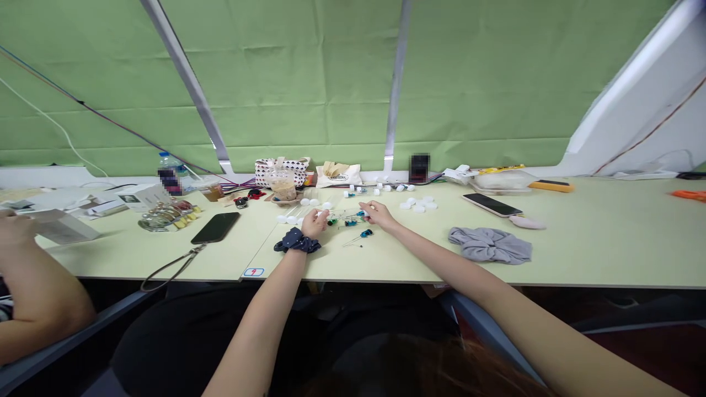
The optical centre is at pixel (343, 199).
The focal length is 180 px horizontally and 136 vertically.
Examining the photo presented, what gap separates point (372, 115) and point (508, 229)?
0.659m

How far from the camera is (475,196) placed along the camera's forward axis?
0.642 meters

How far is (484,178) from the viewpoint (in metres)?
0.655

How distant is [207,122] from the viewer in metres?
0.746

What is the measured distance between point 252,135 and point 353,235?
0.689 metres

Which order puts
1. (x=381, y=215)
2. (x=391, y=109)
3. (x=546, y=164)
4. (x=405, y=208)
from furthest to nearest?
(x=546, y=164), (x=391, y=109), (x=405, y=208), (x=381, y=215)

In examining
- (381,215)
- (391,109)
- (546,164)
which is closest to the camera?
(381,215)

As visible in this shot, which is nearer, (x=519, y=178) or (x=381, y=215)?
(x=381, y=215)

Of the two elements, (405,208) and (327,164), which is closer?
(405,208)

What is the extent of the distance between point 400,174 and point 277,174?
515mm

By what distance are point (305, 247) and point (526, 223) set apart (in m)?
0.606

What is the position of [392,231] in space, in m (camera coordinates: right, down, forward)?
(0.110, 0.095, 0.393)

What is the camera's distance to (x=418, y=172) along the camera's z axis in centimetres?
78.0

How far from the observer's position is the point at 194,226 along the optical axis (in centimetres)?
57.4

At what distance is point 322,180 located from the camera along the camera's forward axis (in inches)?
30.67

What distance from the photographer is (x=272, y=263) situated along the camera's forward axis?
15.82 inches

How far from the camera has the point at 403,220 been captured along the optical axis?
544mm

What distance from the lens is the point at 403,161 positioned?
76.7 cm

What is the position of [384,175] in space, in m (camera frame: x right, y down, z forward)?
(0.183, -0.141, 0.782)

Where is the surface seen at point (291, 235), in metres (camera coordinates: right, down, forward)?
(-0.116, 0.106, 0.391)

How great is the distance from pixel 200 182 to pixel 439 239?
86.3cm

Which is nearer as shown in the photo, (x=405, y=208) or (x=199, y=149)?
(x=405, y=208)

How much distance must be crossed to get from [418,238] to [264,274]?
1.130 feet
